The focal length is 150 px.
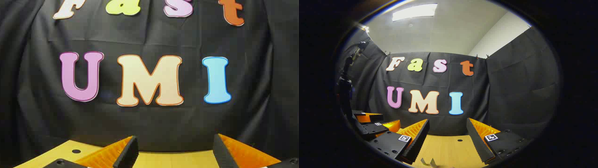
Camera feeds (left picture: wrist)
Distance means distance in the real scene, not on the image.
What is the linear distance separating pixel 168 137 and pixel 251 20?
94.8 centimetres

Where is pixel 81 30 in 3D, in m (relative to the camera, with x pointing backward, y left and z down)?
(-0.775, 0.420, -0.346)

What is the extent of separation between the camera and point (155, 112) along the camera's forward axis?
29.47 inches

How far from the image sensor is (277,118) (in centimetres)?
60.9

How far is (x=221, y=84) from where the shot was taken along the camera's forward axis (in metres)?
0.721

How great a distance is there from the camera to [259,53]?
2.292ft

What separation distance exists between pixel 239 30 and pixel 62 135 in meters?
1.337

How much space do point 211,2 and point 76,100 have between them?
3.372ft

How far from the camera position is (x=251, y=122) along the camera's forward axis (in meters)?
0.702

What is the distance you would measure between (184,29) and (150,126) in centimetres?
61.2

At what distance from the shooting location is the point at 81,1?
78.1cm

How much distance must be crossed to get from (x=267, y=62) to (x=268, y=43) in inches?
6.41

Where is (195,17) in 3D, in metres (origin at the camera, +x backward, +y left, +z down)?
(-0.730, -0.245, -0.422)

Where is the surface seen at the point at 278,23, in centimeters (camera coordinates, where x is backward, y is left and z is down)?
(-66.6, -87.0, -47.7)

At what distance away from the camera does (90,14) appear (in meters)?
0.772

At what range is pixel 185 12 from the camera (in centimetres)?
74.6

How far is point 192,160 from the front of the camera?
0.620 meters

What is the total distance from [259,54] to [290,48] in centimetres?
24.6
